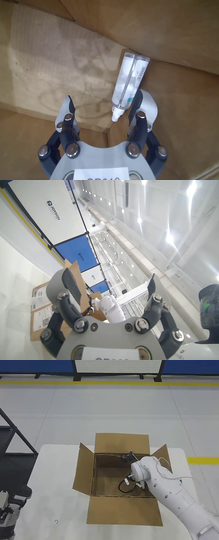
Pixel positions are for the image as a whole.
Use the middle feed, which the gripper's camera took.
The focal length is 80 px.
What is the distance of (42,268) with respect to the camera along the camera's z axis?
1.63 meters

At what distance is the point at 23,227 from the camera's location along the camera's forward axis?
4.857ft

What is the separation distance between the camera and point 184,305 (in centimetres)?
385.7

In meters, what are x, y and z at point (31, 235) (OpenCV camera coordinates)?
(-1.722, -0.732, 1.635)

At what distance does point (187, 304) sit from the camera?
3.87 meters

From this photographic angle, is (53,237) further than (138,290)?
No

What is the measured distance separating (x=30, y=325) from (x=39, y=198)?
234.2 cm

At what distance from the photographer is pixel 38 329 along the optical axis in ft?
0.93

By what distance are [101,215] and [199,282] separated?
30.358ft

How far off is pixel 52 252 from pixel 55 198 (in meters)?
1.35

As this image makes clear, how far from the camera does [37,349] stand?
10.79 inches

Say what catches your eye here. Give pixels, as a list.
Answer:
- lit ceiling (171, 214)

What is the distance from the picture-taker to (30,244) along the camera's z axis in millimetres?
1522

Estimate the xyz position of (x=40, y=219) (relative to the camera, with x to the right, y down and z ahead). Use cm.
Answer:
(-161.2, -114.6, 173.4)

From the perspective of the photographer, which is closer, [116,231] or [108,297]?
[108,297]

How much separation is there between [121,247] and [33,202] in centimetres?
614.6

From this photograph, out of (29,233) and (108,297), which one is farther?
(29,233)

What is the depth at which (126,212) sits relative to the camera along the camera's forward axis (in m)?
5.54
